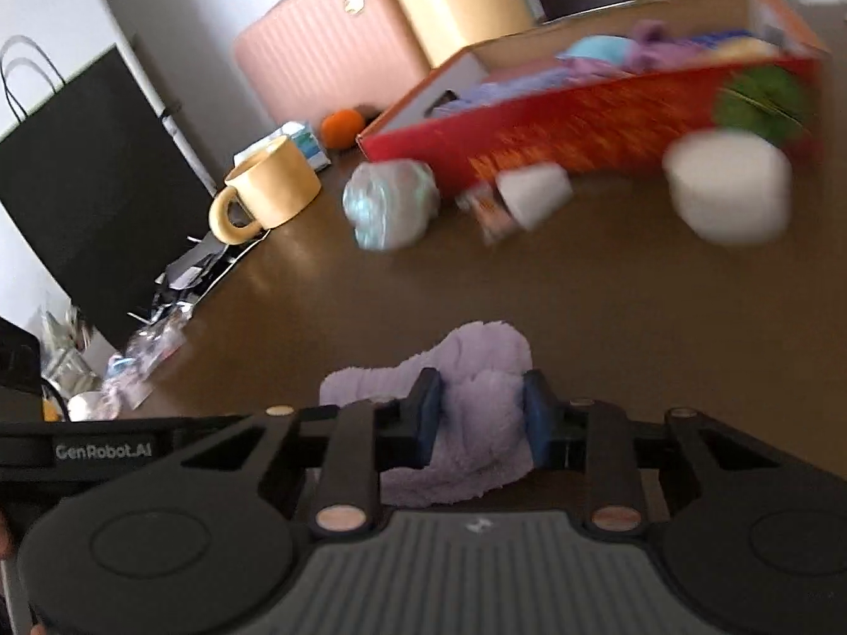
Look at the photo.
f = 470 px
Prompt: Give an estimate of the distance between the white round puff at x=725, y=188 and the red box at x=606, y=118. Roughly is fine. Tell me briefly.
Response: About 91 mm apart.

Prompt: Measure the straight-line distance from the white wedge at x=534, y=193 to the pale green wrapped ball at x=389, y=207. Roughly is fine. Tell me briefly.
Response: approx 95 mm

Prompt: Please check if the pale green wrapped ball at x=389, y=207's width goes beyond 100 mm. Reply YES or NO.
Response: NO

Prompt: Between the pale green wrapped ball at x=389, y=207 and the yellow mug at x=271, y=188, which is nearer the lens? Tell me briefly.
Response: The pale green wrapped ball.

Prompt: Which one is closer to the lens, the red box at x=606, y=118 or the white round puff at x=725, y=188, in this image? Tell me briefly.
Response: That's the white round puff.

